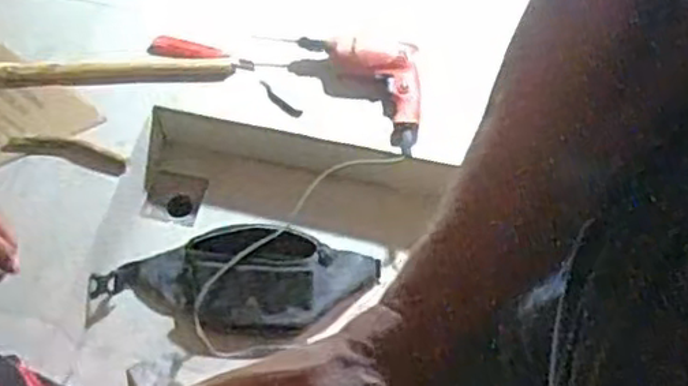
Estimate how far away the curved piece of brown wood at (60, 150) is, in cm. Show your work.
Edges: (10, 138), (127, 164)
True size ≈ 20.7 cm
Apparent size = √((127 − 10)² + (164 − 138)²) = 120 px
Focal length ≈ 840 px
Distance from the camera = focal length × true size ÷ apparent size = 840 × 20.7 ÷ 120 = 144.9 cm
